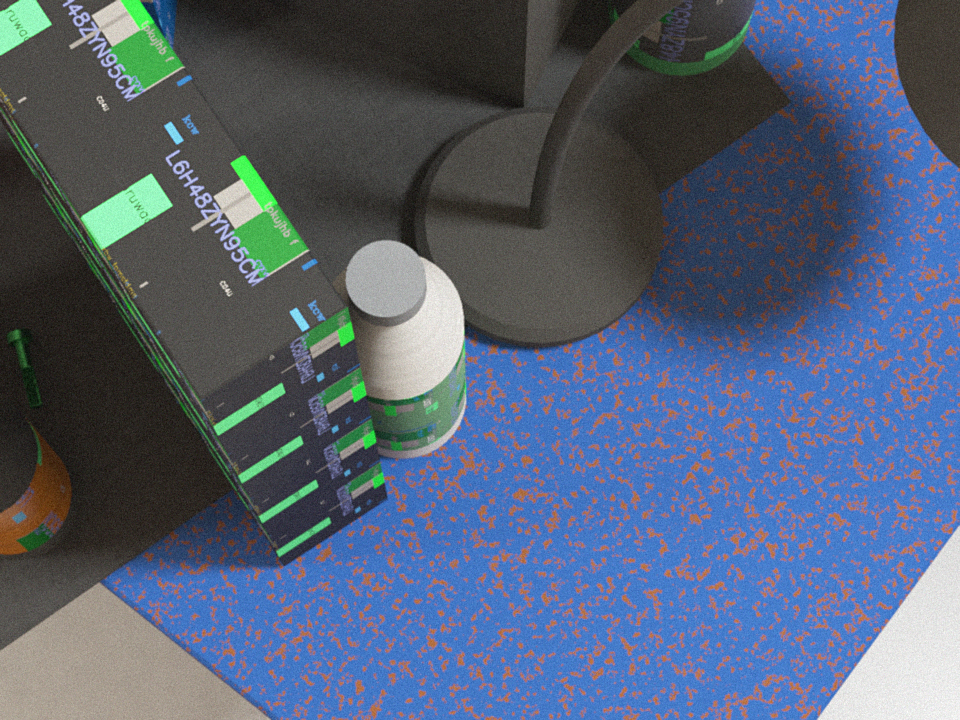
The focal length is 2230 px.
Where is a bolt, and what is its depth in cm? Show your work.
Location: (26, 364)
Edges: (17, 329), (33, 408)
Size in pixels = √((33 - 17)² + (408 - 329)²) = 81 px
True size ≈ 3.7 cm
Distance = focal length · true size / size in pixels = 2230 · 3.7 / 81 = 101.9 cm
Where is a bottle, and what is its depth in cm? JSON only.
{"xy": [406, 346], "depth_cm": 85.7}
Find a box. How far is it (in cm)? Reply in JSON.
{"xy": [194, 261], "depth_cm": 70.5}
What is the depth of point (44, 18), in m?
0.728
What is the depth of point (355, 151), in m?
1.034
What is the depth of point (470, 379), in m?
1.007
